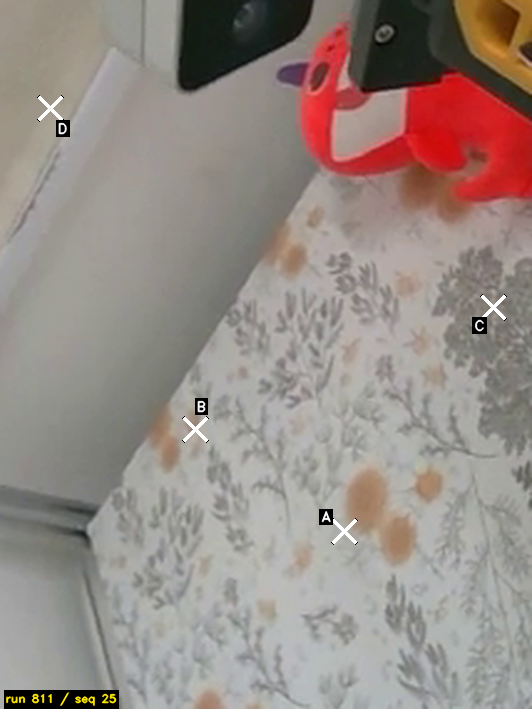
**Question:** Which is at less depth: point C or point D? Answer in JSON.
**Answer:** {"value": "point C"}

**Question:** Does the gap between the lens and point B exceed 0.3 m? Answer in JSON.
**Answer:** {"value": true}

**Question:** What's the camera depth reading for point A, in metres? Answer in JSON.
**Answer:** {"value_m": 0.639}

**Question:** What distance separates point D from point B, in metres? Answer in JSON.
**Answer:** {"value_m": 0.287}

